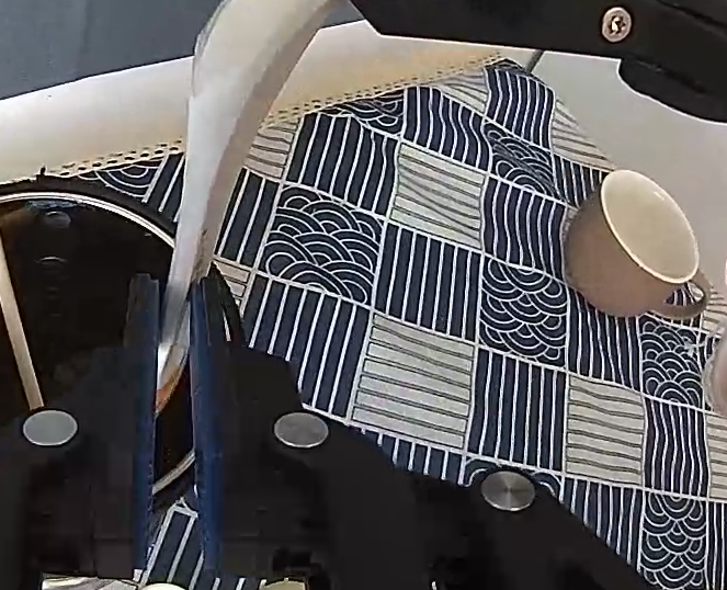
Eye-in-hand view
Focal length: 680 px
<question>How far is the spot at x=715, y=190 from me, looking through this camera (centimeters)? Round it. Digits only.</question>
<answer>75</answer>
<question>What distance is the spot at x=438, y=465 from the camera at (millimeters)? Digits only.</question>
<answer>382</answer>
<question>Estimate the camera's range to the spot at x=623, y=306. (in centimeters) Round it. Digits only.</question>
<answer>47</answer>
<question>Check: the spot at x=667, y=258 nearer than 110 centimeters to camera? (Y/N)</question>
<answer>Y</answer>
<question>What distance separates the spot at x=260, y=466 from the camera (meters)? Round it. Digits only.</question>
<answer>0.08</answer>
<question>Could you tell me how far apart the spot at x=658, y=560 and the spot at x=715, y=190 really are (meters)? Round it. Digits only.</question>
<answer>0.50</answer>
